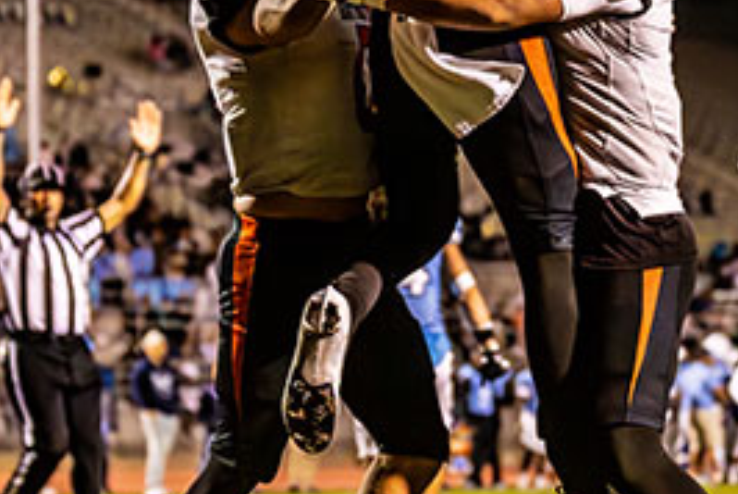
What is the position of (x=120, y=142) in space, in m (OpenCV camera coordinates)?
(-4.15, -1.74, 36.13)

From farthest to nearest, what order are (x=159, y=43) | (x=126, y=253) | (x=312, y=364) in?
(x=159, y=43) > (x=126, y=253) > (x=312, y=364)

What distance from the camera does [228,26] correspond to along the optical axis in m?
5.59

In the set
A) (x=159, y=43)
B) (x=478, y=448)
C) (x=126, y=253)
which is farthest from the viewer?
(x=159, y=43)

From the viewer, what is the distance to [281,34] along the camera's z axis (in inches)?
216

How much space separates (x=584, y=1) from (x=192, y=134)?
3301cm

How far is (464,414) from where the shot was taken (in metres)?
25.4

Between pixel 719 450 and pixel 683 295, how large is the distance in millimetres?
20453

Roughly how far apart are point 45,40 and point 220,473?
35196mm

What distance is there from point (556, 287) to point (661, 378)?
0.35 metres

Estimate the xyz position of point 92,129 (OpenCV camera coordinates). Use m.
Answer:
(-4.71, -2.02, 36.93)

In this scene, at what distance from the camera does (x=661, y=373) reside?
5.30 metres

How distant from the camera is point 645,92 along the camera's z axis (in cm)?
552

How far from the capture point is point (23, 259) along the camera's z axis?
11.3 meters

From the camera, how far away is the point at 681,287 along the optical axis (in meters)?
5.41

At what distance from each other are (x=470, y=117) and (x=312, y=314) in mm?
635

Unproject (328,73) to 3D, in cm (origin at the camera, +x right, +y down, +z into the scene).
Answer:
(-11, -47, 578)

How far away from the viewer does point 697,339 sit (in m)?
29.6

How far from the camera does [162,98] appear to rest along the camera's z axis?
128 ft

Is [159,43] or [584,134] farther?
[159,43]

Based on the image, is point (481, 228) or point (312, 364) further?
point (481, 228)

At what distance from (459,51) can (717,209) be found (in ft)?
114

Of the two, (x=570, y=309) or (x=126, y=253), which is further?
(x=126, y=253)
